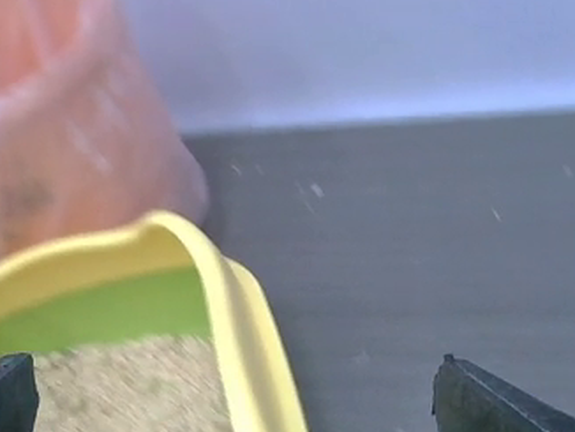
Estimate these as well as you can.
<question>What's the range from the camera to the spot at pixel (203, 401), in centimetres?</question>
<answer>52.9 cm, roughly.</answer>
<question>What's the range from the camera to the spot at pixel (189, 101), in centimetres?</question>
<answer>81.2 cm, roughly.</answer>
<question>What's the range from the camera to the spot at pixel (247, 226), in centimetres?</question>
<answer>67.8 cm, roughly.</answer>
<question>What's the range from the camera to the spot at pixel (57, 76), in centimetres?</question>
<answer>46.1 cm, roughly.</answer>
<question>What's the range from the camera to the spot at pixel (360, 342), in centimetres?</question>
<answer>55.3 cm, roughly.</answer>
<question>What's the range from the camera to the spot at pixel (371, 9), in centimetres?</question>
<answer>70.8 cm, roughly.</answer>
